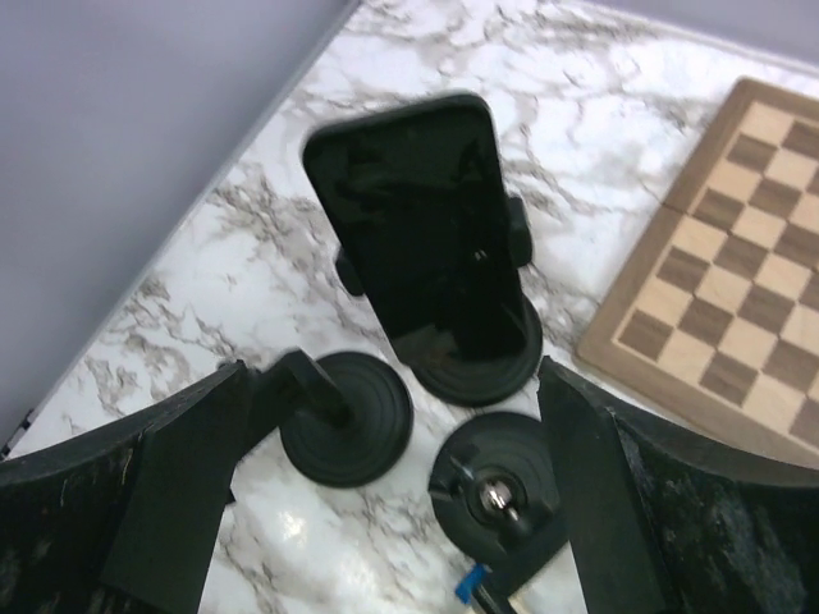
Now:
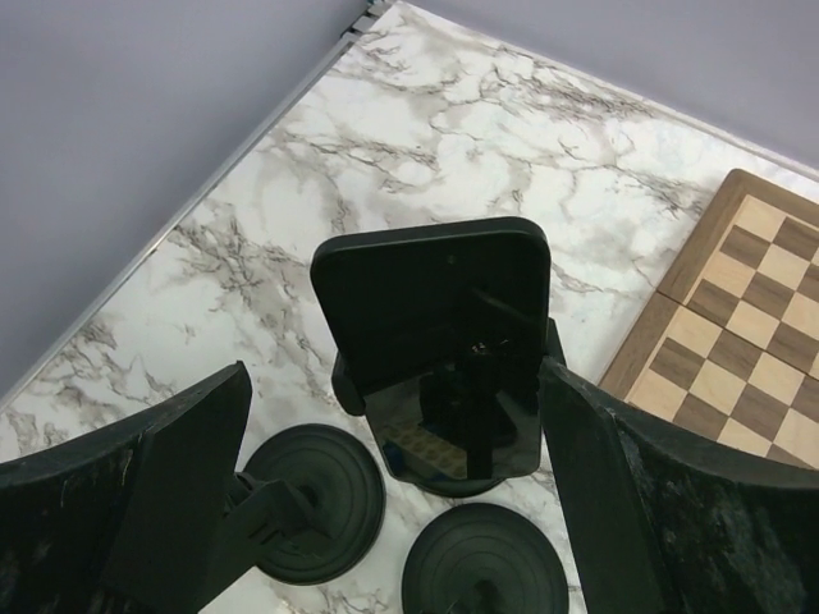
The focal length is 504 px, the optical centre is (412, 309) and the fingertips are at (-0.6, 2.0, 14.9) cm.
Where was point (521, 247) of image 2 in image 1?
[473, 119]
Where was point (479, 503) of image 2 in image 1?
[498, 412]
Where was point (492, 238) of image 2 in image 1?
[447, 110]
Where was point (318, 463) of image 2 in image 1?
[351, 384]
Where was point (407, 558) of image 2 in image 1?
[435, 461]
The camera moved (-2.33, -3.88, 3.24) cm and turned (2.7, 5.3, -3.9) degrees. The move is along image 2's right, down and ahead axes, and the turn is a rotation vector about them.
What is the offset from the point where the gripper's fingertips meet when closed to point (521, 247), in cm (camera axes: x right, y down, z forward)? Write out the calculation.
In image 1: (473, 119)
Lens distortion: small
Without the rotation = (473, 119) rotated by (-2.7, -5.3, 3.9) degrees = (437, 150)
Shift in y = 150 - 247 = -97 px
Pixels from centre = 150 - 309 = -159 px
Depth = (focal length × move down - pixels from centre × move ahead) / shift = (504 × (-3.88) - (-159) × 3.24) / (-97) = (-1955.52 - (-515.16)) / (-97) = -1440.36 / (-97) = 14.8 cm
Right of the camera = (x - centre x) × depth / focal length = (521 - 412) × 14.8 / 504 = 3.2 cm
Down from the camera = (y - centre y) × depth / focal length = (247 - 309) × 14.8 / 504 = -1.8 cm
From the fingertips = (right, down, depth) - fingertips = (3.2, -1.8, 14.8) - (-0.6, 2.0, 14.9) = (3.8, -3.8, -0.1) cm
Between the fingers? no
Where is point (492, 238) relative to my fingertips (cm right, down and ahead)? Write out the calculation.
In image 1: (447, 110)
Lens distortion: small
Without the rotation = (447, 110) rotated by (-2.7, -5.3, 3.9) degrees = (413, 139)
Shift in y = 139 - 238 = -99 px
Pixels from centre = 139 - 309 = -170 px
Depth = (focal length × move down - pixels from centre × move ahead) / shift = (504 × (-3.88) - (-170) × 3.24) / (-99) = (-1955.52 - (-550.8)) / (-99) = -1404.72 / (-99) = 14.2 cm
Right of the camera = (x - centre x) × depth / focal length = (492 - 412) × 14.2 / 504 = 2.3 cm
Down from the camera = (y - centre y) × depth / focal length = (238 - 309) × 14.2 / 504 = -2.0 cm
From the fingertips = (right, down, depth) - fingertips = (2.3, -2.0, 14.2) - (-0.6, 2.0, 14.9) = (2.9, -4.0, -0.7) cm
Between the fingers? no
